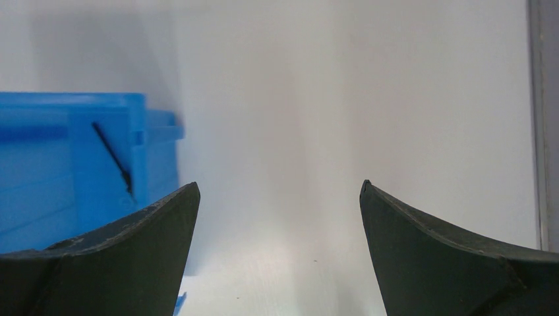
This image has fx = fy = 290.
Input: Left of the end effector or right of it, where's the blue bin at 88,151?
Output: The answer is left.
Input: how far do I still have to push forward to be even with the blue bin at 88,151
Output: That'd be 14.1 cm.
